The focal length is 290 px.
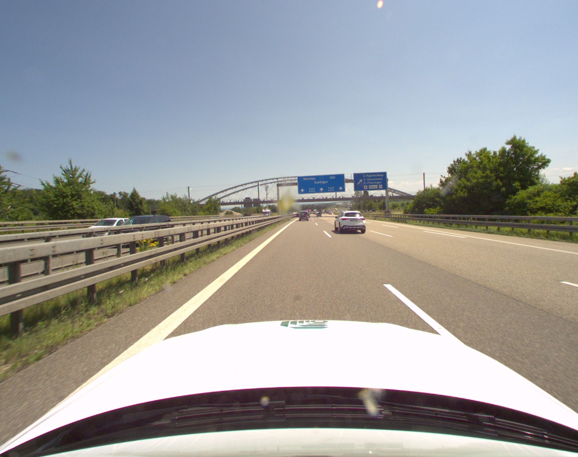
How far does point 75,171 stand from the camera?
34.5m

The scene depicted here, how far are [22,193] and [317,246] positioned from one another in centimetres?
2853

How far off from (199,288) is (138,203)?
151ft

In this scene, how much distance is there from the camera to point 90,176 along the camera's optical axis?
35.1m

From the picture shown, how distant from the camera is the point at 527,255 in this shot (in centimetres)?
959

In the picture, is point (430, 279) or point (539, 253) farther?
point (539, 253)

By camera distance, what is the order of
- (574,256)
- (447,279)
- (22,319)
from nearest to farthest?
(22,319), (447,279), (574,256)

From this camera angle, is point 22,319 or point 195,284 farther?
point 195,284

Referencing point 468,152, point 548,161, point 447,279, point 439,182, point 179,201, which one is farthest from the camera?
point 179,201

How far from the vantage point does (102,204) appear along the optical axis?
124ft

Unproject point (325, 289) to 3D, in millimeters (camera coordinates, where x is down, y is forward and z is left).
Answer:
(1204, 5892, -750)

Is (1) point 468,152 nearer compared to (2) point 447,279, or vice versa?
(2) point 447,279

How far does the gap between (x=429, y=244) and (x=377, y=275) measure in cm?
771

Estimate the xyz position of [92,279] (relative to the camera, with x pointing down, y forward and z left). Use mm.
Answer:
(785, 4773, 3091)

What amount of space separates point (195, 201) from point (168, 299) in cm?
6942

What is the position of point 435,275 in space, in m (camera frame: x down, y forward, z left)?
(1.12, 7.00, -3.59)

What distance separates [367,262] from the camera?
29.7 ft

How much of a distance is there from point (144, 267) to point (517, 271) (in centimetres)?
885

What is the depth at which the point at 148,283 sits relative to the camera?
22.1 ft

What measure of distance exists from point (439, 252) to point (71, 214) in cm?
3683

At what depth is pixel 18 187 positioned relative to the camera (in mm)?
26118

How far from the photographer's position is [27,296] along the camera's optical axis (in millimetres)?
3848

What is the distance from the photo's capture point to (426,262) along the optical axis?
28.7 feet
